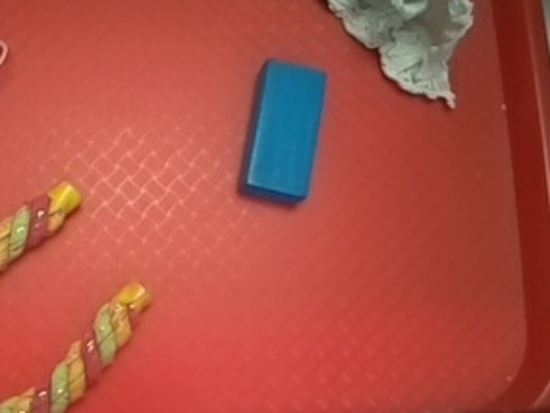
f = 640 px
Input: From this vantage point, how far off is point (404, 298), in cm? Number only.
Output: 30.5
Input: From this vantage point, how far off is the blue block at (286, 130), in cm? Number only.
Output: 29.4
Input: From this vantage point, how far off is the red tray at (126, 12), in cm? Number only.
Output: 30.2
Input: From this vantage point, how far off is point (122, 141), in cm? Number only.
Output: 28.9
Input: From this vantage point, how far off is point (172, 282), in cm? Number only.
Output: 28.1
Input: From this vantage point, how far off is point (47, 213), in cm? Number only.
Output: 26.1
